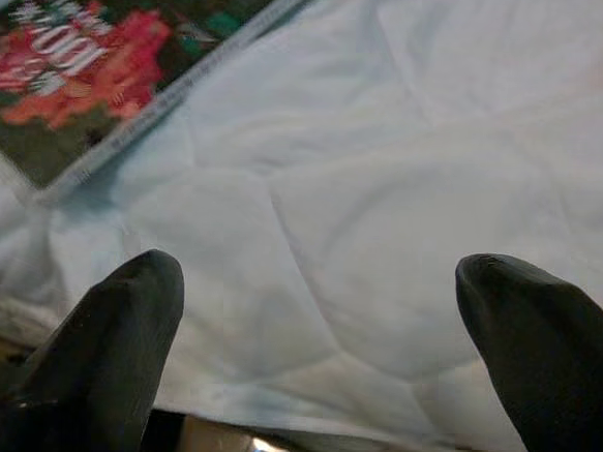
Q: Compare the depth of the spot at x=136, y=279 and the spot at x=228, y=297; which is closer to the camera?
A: The spot at x=136, y=279 is nearer.
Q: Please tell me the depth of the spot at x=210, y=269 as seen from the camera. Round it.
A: Depth: 8 inches.
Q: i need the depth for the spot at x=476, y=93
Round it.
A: The depth is 8 inches.
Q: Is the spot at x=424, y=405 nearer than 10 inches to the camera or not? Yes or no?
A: Yes.
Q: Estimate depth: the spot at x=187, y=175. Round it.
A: About 8 inches.
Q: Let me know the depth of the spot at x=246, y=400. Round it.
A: Estimated at 8 inches.
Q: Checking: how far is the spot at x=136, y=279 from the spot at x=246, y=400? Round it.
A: About 6 inches, straight-line.
